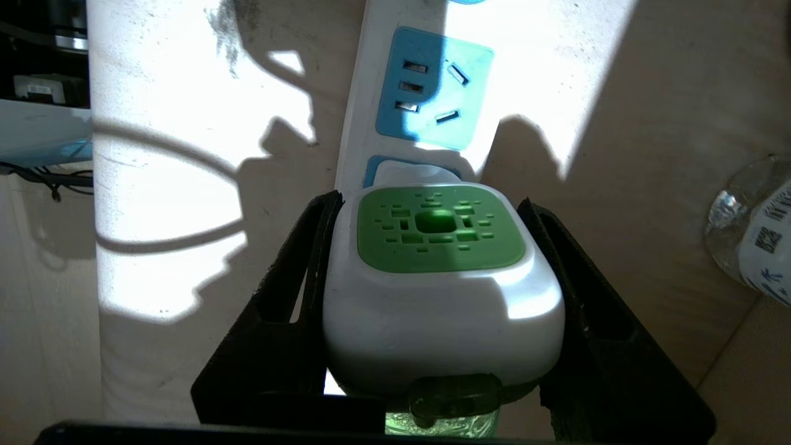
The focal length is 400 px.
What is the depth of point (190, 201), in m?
0.17
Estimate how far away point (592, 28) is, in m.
0.17
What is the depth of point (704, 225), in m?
0.22
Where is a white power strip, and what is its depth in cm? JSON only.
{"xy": [465, 22], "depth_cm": 16.3}
